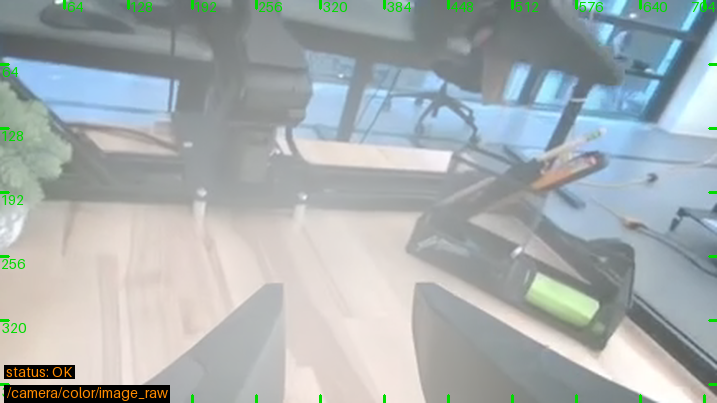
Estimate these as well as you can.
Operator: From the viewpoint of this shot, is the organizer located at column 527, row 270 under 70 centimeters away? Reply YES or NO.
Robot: YES
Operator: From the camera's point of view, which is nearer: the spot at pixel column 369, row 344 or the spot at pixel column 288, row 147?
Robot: the spot at pixel column 369, row 344
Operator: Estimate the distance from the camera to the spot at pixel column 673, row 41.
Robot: 438.9 centimeters
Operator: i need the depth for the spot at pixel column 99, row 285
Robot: 38.8 centimeters
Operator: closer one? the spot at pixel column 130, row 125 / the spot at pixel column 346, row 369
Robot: the spot at pixel column 346, row 369
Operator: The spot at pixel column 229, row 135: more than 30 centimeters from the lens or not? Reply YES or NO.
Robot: YES
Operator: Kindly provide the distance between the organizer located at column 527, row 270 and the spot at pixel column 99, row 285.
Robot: 36.9 centimeters
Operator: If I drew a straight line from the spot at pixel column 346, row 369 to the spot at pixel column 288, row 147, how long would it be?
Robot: 32.4 centimeters
